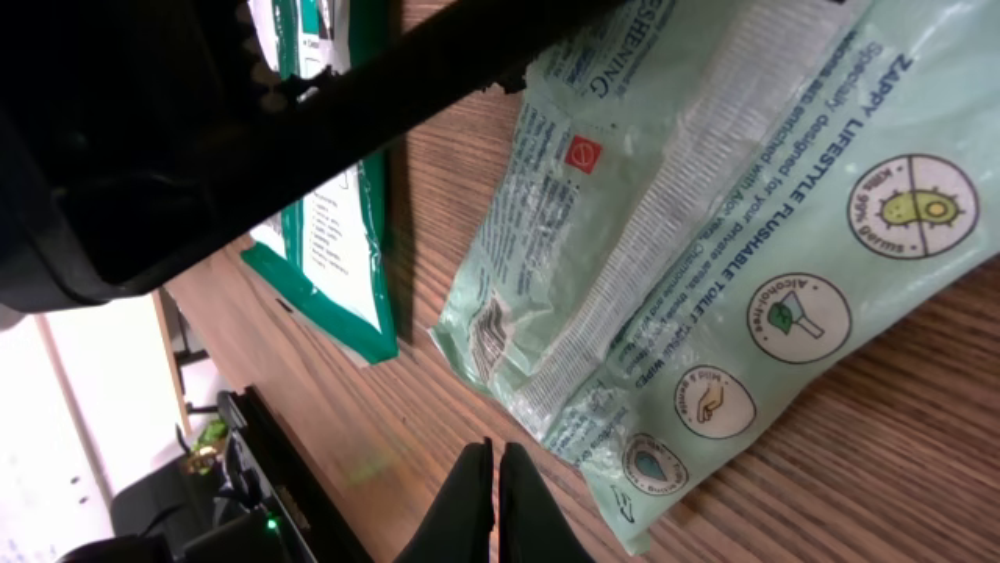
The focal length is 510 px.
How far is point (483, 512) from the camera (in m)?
0.068
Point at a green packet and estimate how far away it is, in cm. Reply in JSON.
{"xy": [314, 255], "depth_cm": 22.2}
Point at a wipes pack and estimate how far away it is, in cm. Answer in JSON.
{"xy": [800, 224], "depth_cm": 6.9}
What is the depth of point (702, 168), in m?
0.075
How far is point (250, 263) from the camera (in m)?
0.275
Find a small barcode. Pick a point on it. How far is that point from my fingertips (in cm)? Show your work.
Where the fingertips would meet: at (493, 467), depth ≈ 9.5 cm
Small barcode: at (488, 343), depth ≈ 12.5 cm
Ahead = object depth - fingertip depth = 12.5 - 9.5 = 3.0 cm
Right of the fingertips ≈ -0.1 cm
Down from the fingertips ≈ -1.9 cm
Distance = √(ahead² + right² + down²) = √(3.0² + (-0.1)² + (-1.9)²) = 3.6 cm
